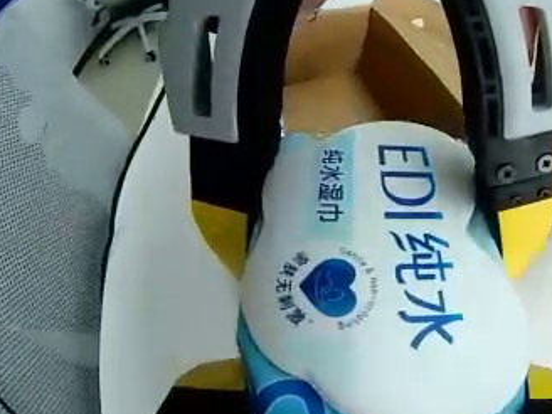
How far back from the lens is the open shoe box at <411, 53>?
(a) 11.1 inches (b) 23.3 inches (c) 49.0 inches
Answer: (a) 11.1 inches
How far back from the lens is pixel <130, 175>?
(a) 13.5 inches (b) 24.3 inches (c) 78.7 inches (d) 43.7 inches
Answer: (a) 13.5 inches
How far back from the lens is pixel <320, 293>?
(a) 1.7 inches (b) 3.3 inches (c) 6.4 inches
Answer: (b) 3.3 inches
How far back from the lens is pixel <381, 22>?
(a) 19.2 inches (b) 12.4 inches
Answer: (b) 12.4 inches
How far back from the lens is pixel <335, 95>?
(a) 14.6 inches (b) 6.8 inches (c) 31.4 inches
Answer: (a) 14.6 inches
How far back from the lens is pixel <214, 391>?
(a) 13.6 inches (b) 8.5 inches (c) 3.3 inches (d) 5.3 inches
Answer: (c) 3.3 inches
